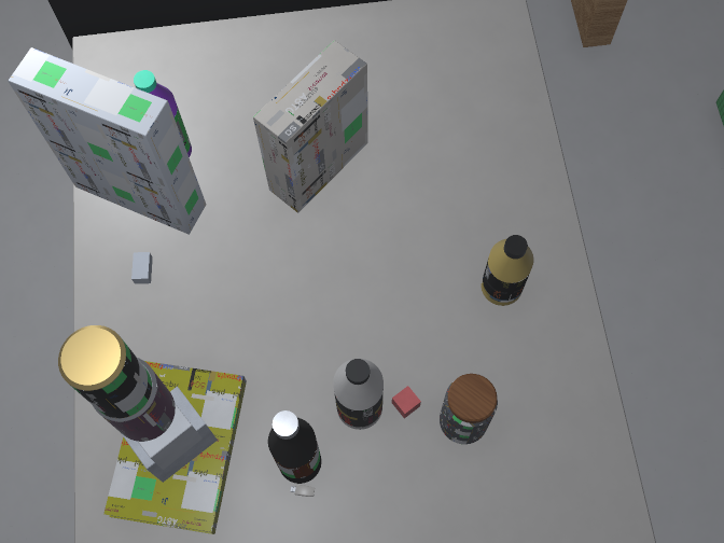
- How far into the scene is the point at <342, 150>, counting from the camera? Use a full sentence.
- The camera sees the point at <342, 150> at a depth of 5ft.
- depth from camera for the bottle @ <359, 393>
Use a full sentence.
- The distance from the camera to the bottle @ <359, 393> is 4ft.
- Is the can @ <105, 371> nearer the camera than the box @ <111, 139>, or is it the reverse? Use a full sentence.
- In this photo, of the can @ <105, 371> and the box @ <111, 139>, the one closer to the camera is the can.
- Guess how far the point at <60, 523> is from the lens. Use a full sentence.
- From the look of it, the point at <60, 523> is 6ft from the camera.
